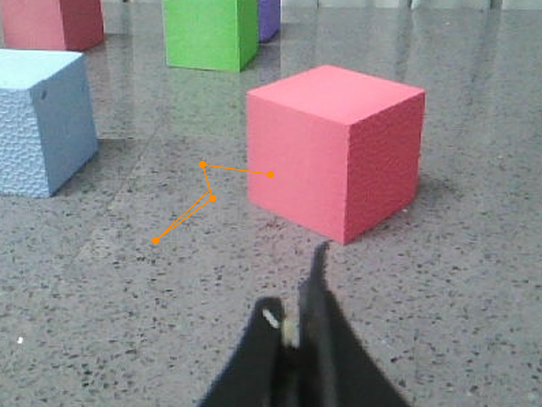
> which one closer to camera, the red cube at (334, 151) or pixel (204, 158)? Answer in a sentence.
Looking at the red cube at (334, 151) and pixel (204, 158), the camera sits closer to the red cube at (334, 151).
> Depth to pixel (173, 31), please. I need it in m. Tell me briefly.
The distance between the lens and pixel (173, 31) is 0.526 metres.
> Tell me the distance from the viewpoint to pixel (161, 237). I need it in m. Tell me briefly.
The camera sees pixel (161, 237) at a depth of 0.313 metres.
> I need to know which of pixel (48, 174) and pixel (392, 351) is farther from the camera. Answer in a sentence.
Given pixel (48, 174) and pixel (392, 351), the farther one from the lens is pixel (48, 174).
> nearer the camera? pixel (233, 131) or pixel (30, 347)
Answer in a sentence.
Of pixel (233, 131) and pixel (30, 347), nearest the camera position is pixel (30, 347).
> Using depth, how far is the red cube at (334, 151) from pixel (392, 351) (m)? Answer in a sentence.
In the real scene, the red cube at (334, 151) and pixel (392, 351) are separated by 0.089 metres, point to point.
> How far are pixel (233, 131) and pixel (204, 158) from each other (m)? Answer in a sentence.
The real-world distance between pixel (233, 131) and pixel (204, 158) is approximately 0.044 metres.
